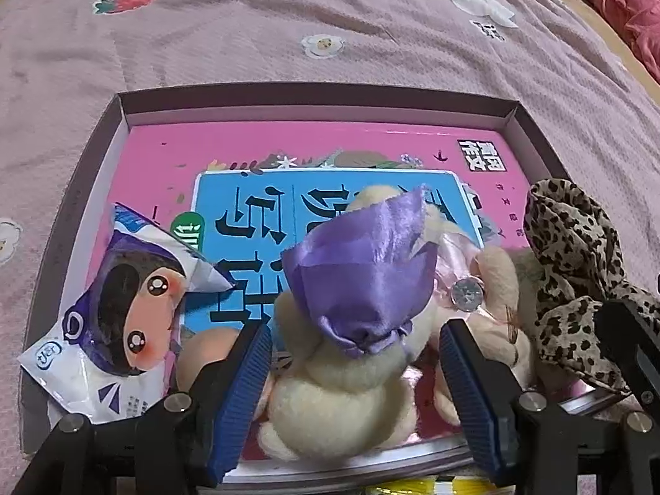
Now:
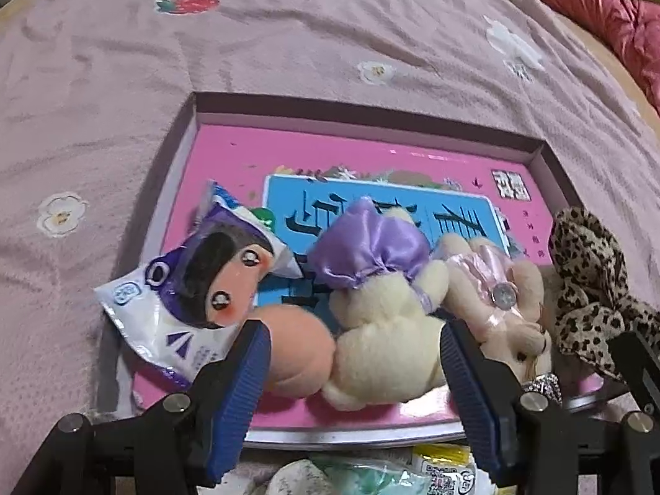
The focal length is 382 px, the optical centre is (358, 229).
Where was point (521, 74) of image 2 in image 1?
[491, 33]
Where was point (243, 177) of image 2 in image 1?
[172, 179]
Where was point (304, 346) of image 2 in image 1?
hidden
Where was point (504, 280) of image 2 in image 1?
[467, 274]
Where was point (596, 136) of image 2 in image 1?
[579, 93]
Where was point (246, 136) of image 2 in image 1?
[177, 132]
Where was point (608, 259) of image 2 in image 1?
[596, 241]
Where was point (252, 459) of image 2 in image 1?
out of view
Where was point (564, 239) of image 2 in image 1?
[541, 219]
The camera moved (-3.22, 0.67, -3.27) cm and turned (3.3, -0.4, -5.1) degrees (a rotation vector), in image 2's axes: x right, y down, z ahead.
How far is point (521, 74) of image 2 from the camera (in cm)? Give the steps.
Same point in image 1: (491, 33)
Lens distortion: too large to triangulate
Depth ≈ 42.2 cm
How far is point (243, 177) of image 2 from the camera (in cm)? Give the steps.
Same point in image 1: (172, 179)
Lens distortion: too large to triangulate
Depth ≈ 24.7 cm
